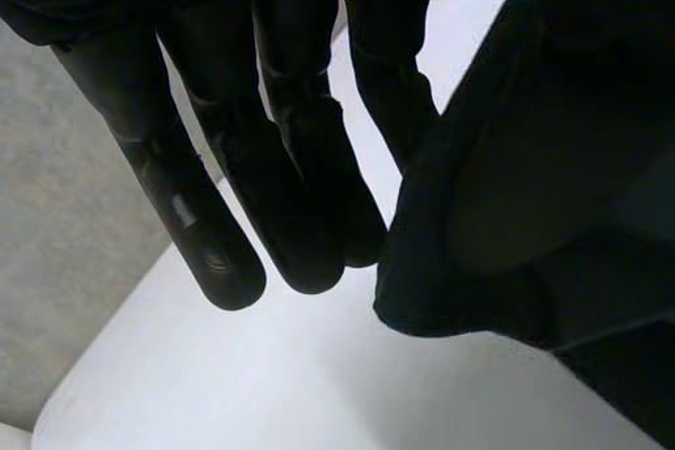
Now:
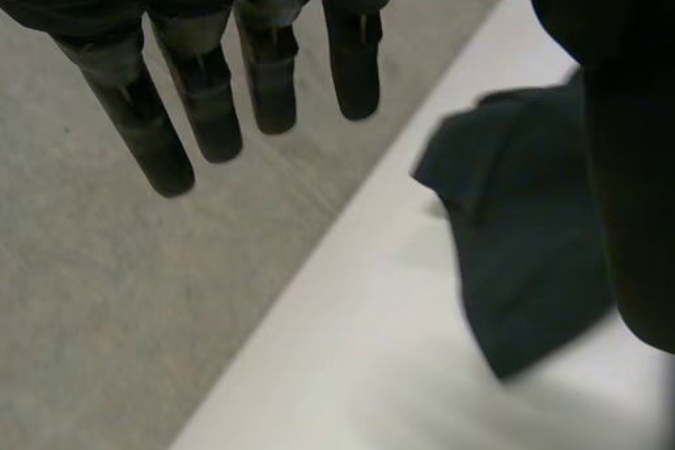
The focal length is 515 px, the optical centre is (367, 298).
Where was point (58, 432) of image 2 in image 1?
out of view
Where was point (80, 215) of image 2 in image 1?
out of view
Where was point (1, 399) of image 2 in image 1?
out of view
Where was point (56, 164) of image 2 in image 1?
out of view
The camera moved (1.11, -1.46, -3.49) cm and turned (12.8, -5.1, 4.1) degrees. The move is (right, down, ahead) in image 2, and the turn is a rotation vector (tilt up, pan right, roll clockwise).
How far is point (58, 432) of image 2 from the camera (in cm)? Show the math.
Same point in image 1: out of view, so can't triangulate
Depth ≈ 61.1 cm
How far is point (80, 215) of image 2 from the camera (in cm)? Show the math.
Same point in image 1: out of view, so can't triangulate
Depth ≈ 58.6 cm
